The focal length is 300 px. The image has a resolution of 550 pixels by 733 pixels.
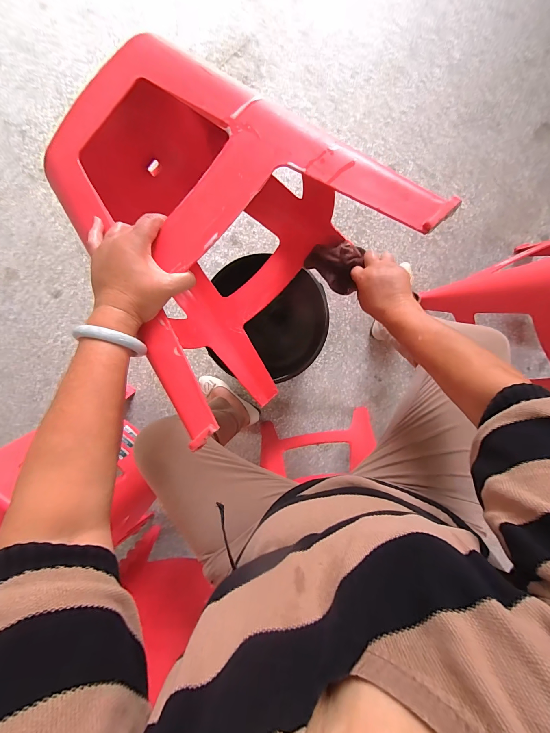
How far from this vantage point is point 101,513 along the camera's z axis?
0.886 feet

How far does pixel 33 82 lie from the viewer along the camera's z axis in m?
1.004

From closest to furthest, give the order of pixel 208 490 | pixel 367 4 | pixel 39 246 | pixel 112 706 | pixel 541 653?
pixel 541 653
pixel 112 706
pixel 208 490
pixel 367 4
pixel 39 246

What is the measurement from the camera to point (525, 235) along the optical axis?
933 mm

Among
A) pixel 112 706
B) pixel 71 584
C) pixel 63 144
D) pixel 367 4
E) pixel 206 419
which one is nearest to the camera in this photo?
pixel 112 706

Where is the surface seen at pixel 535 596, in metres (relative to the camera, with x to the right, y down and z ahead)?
(0.155, 0.136, 0.178)

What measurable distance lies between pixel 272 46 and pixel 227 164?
998mm

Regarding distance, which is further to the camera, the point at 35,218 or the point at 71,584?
the point at 35,218

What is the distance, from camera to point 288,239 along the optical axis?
2.064ft

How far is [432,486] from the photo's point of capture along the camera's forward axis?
44.9 centimetres

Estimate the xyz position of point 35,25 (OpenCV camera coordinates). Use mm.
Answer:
(-838, -1197, 1028)

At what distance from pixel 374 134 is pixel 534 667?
1.191m

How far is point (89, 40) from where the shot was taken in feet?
3.478

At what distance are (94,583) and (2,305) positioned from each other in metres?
1.329

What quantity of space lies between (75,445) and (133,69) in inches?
17.80

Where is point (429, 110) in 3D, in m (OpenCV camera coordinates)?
(0.480, -0.796, 0.913)

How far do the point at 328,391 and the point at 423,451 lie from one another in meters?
0.551

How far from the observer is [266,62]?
0.943m

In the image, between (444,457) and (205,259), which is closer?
(444,457)

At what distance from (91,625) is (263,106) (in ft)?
1.676

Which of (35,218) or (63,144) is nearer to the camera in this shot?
(63,144)

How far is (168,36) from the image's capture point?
0.934 meters

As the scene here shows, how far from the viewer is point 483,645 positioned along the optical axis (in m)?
0.165
